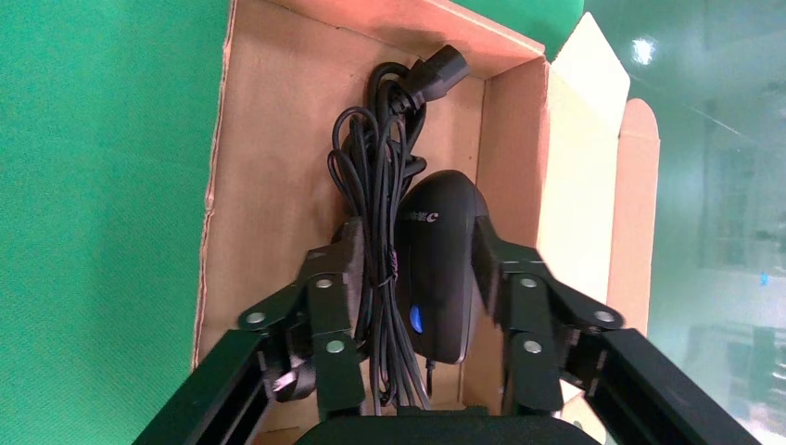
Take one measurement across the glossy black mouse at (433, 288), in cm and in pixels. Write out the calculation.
Actual span ~ 9.2 cm
Endpoints: (427, 360), (443, 171)
Span in the image = sqrt((443 - 427)**2 + (360 - 171)**2) = 190 px
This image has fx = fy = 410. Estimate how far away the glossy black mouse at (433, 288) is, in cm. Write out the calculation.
Distance = focal length * actual span / span in the image = 410 * 9.2 / 190 = 19.9 cm
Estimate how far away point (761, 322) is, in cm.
54.5
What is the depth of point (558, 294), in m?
0.113
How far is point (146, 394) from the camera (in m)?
0.174
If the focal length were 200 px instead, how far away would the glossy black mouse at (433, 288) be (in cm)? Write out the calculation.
Distance = focal length * actual span / span in the image = 200 * 9.2 / 190 = 9.7 cm
